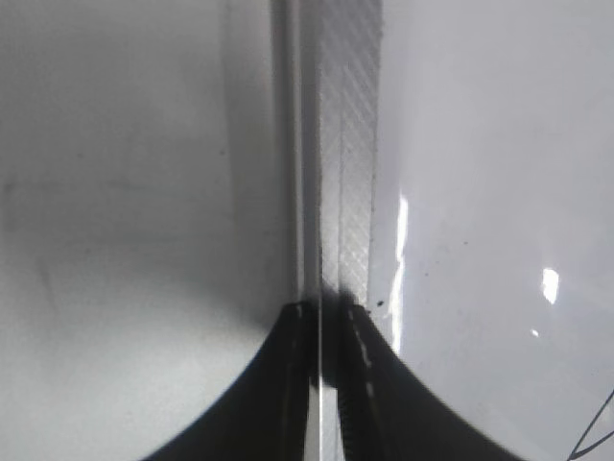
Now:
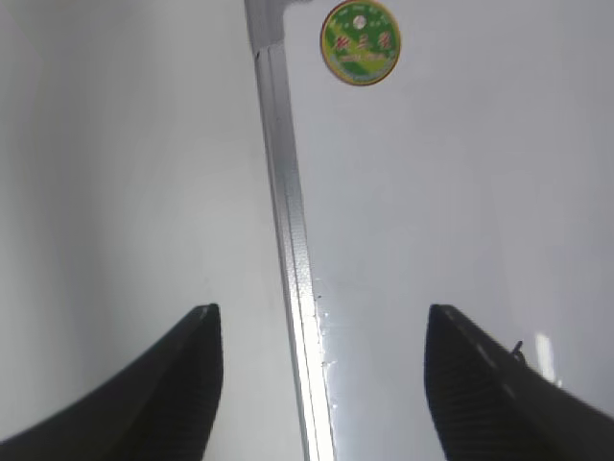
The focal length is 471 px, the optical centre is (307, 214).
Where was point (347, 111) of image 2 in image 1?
out of view
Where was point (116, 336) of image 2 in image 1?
out of view
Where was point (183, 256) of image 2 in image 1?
out of view
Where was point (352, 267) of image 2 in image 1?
[462, 211]
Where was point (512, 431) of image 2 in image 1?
on the gripper
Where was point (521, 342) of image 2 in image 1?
out of view
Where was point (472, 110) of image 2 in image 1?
out of view
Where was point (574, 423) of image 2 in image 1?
on the gripper
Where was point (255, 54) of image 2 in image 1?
out of view
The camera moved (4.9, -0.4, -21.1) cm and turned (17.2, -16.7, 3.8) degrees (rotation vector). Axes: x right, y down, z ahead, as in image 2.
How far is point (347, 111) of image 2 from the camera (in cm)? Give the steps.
Same point in image 1: out of view, so can't triangulate
Depth by eye ≈ 31.5 cm
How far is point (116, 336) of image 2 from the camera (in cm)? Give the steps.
Same point in image 1: out of view, so can't triangulate
Depth by eye ≈ 29.8 cm
